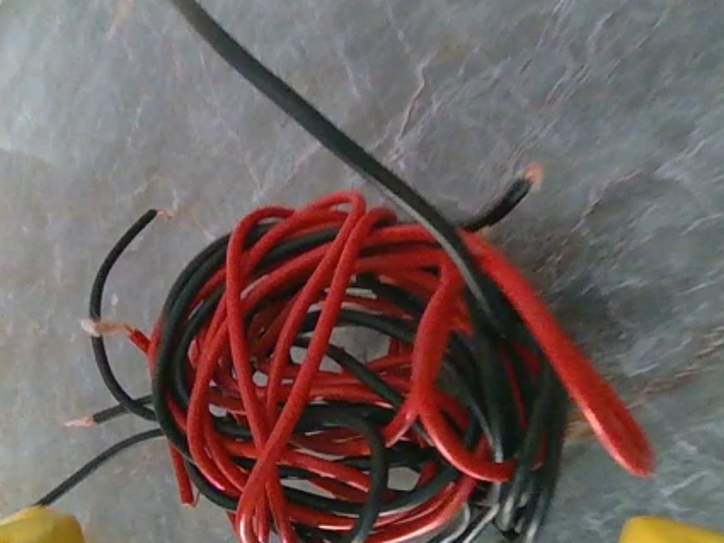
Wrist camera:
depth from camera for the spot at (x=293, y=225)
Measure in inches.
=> around 6.0 in
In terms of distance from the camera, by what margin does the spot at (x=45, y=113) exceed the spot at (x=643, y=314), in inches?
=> around 10.2 in
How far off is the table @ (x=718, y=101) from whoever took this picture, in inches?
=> around 4.8 in
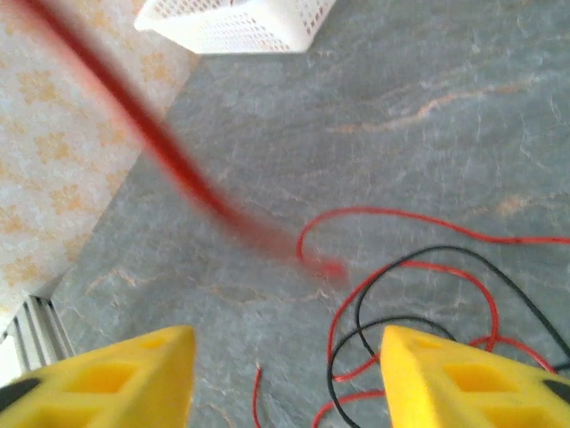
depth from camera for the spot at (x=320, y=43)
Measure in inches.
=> around 16.8 in
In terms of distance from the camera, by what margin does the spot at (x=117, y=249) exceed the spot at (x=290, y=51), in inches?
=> around 2.6 in
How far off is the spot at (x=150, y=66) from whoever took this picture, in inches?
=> around 24.8 in
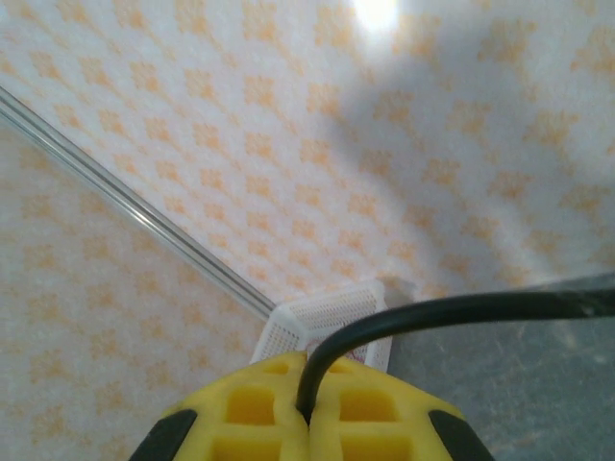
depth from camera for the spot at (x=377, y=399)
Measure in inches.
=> around 2.8 in
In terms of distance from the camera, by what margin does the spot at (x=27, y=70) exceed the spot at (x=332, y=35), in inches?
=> around 7.2 in
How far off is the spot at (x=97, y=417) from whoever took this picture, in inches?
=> around 25.7 in
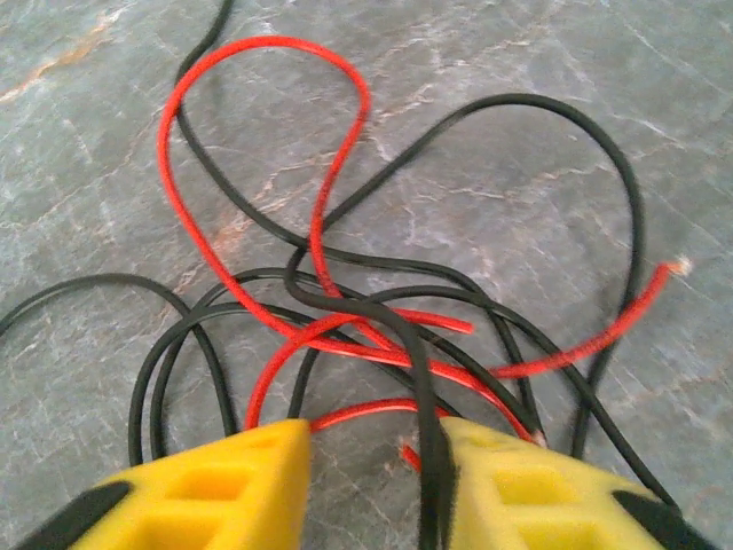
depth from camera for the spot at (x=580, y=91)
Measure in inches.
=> around 5.8 in
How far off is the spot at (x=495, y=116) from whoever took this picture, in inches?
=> around 5.8 in
